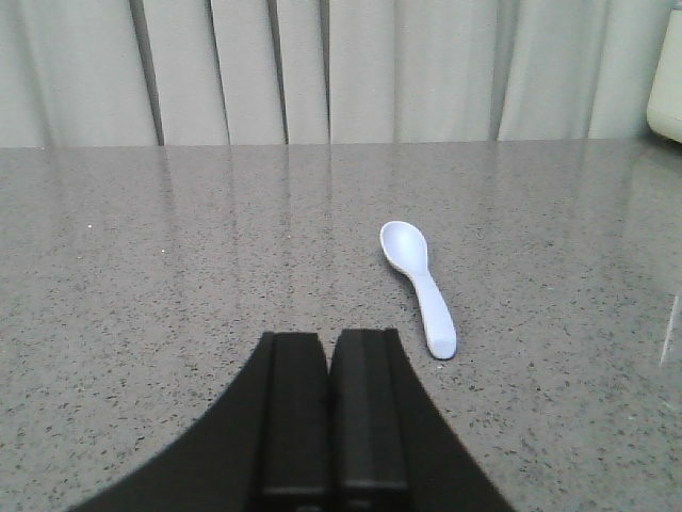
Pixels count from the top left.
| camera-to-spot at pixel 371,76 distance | 711 millimetres |
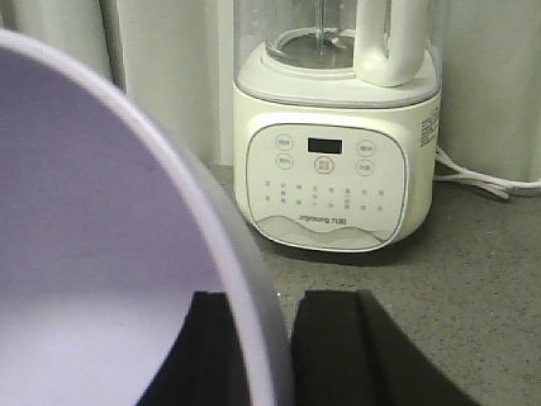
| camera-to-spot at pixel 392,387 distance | 81 millimetres |
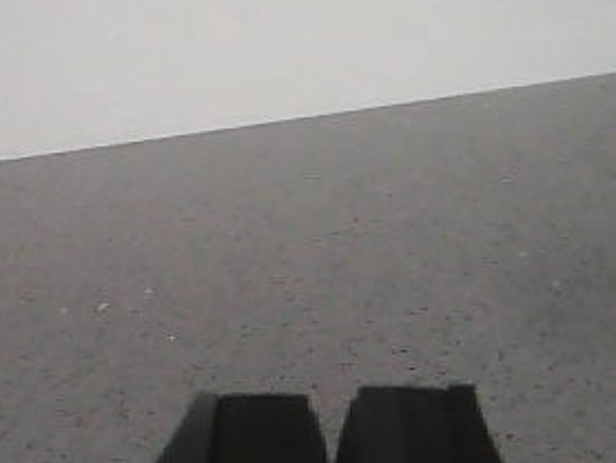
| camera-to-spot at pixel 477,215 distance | 526 millimetres |
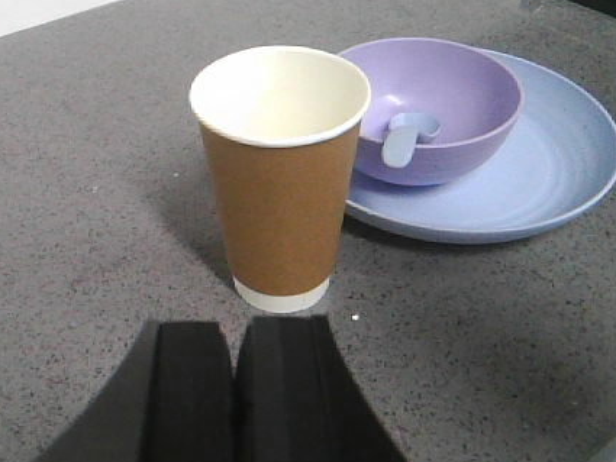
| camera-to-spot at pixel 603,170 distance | 469 millimetres |
